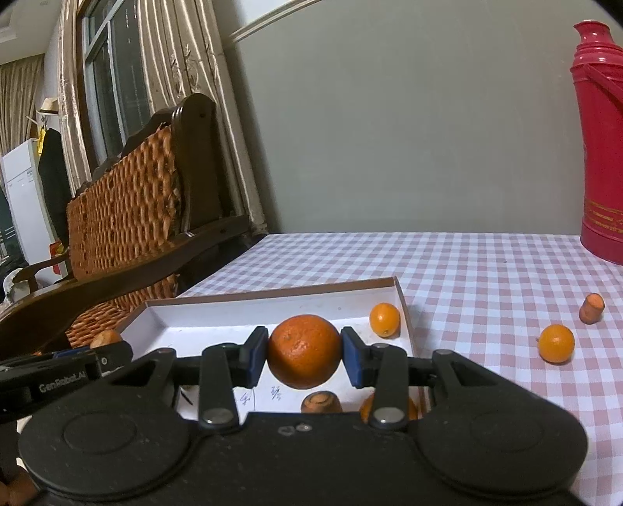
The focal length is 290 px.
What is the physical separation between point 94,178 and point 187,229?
0.944 metres

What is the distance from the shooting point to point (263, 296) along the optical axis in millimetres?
321

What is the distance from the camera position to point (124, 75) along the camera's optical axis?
113.8cm

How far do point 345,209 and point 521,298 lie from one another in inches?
17.00

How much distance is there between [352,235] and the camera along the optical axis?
573 mm

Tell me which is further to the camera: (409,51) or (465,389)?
(409,51)

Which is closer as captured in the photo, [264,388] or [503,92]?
[264,388]

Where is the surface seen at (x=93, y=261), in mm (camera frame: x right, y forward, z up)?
(-970, 1083, 11)

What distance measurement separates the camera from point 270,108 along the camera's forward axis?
0.622m

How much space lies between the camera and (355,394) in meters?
0.213

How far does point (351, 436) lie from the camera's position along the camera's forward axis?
0.051 m

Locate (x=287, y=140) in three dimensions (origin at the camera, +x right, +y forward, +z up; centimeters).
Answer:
(-3.9, 63.5, 28.8)

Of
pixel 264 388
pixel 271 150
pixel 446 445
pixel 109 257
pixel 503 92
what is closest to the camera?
pixel 446 445

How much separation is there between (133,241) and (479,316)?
85.9cm

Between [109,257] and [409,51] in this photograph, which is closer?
[409,51]

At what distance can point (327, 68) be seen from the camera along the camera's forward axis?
1.659 ft

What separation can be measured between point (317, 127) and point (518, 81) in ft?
1.410

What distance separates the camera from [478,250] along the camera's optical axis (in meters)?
0.393

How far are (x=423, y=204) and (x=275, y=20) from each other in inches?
21.47

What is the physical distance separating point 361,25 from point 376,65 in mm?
100

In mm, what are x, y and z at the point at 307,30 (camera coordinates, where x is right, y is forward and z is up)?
(6, 484, 509)

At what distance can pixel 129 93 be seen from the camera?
3.925 ft

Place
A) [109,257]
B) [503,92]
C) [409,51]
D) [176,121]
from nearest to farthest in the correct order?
[503,92] → [409,51] → [176,121] → [109,257]
